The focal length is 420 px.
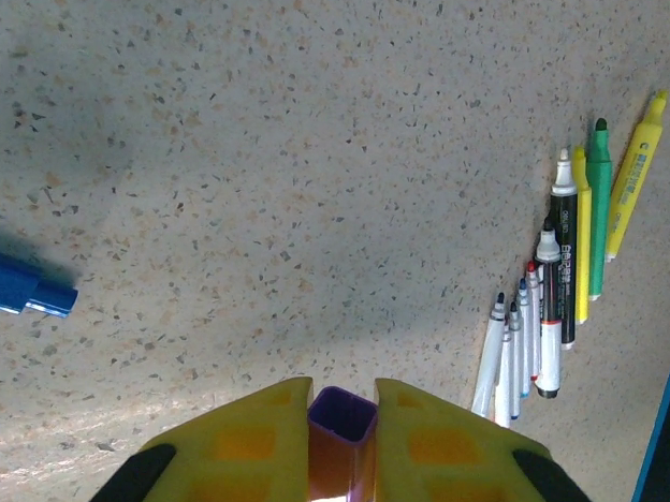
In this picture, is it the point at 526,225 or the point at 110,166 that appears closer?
the point at 110,166

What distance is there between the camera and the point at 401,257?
0.656 feet

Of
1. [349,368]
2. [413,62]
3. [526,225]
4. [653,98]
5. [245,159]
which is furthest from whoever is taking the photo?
[653,98]

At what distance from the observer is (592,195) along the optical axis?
266 mm

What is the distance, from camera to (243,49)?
13.9cm

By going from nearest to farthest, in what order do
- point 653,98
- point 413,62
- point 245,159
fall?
point 245,159 < point 413,62 < point 653,98

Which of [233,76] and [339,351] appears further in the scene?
[339,351]

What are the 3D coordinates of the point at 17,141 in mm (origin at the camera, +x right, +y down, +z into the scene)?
(-87, -30, 113)

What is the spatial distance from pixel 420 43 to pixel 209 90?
9.4 centimetres

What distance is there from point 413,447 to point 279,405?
25mm

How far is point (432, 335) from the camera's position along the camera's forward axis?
226mm

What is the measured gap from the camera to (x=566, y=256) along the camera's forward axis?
0.26 m

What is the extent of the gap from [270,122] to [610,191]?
0.23 meters

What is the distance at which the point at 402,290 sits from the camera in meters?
0.20

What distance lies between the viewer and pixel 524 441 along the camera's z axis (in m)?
0.06

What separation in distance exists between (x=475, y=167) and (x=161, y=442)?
0.631 feet

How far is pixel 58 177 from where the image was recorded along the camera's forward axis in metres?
0.12

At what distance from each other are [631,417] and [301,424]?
1.634 ft

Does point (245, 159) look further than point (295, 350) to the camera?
No

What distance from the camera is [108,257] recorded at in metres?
0.13

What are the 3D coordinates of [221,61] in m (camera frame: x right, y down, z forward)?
(-0.037, -0.062, 0.136)

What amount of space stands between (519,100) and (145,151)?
0.611 ft

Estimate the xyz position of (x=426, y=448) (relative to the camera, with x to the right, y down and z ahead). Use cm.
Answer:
(1.5, 3.3, 7.0)
